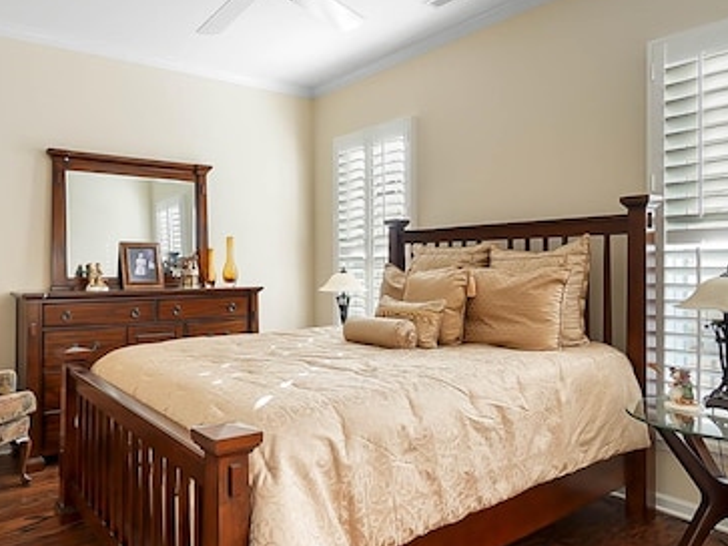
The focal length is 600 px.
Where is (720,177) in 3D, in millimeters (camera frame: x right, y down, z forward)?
(1611, -435, 2929)

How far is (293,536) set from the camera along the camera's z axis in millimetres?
1560

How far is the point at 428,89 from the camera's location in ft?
14.5

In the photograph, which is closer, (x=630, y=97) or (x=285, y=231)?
(x=630, y=97)

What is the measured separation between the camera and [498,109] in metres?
3.96

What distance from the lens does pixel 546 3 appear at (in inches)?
145

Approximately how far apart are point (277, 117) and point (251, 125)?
0.97 feet

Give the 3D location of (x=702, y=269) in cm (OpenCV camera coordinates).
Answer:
(157, -1, 299)

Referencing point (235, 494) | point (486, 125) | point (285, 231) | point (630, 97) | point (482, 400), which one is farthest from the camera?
point (285, 231)

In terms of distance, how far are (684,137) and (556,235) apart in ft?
2.51

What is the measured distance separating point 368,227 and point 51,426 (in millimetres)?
2727

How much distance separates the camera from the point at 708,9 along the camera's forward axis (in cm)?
303

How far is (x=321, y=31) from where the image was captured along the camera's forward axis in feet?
13.4

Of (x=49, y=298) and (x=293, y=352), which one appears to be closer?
(x=293, y=352)

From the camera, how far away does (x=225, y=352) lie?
2693mm

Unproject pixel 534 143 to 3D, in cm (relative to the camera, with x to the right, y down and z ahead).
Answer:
(101, -78, 375)

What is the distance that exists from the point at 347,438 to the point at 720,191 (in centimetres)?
220

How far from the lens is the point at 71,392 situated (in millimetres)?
2737

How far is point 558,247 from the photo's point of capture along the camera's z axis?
3488 millimetres

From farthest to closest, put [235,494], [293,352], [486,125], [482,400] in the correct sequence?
[486,125]
[293,352]
[482,400]
[235,494]

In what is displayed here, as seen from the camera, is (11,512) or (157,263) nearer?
(11,512)

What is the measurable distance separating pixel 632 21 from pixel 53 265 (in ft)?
12.5

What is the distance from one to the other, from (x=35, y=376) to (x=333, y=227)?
2.66 metres
